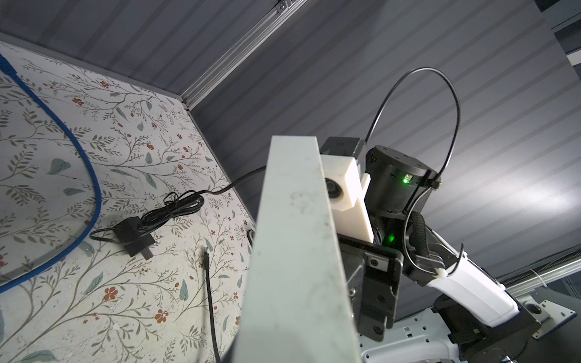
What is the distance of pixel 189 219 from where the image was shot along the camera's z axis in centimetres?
44.4

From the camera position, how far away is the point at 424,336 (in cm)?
36.6

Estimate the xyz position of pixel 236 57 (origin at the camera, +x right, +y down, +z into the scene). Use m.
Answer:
(-0.179, -0.382, 0.672)

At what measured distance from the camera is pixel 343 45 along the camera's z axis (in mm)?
616

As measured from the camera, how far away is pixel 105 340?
0.783 ft

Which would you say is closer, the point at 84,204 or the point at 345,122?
the point at 84,204

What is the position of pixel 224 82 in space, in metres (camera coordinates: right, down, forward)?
(-0.227, -0.323, 0.707)

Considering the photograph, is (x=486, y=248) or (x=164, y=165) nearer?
(x=164, y=165)

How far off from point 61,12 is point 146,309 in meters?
0.490

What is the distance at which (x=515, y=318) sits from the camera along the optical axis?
31.2 centimetres

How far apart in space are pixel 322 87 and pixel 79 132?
579mm

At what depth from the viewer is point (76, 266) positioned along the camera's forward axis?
248 millimetres

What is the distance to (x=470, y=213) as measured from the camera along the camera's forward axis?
604 millimetres

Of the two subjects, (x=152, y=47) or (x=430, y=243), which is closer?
(x=430, y=243)

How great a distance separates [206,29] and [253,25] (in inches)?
6.16

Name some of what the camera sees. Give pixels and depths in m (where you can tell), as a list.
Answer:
- black power adapter (132, 233): 0.299 m
- blue cable (91, 175)

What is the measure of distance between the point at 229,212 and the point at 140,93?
361mm

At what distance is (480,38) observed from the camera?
547mm
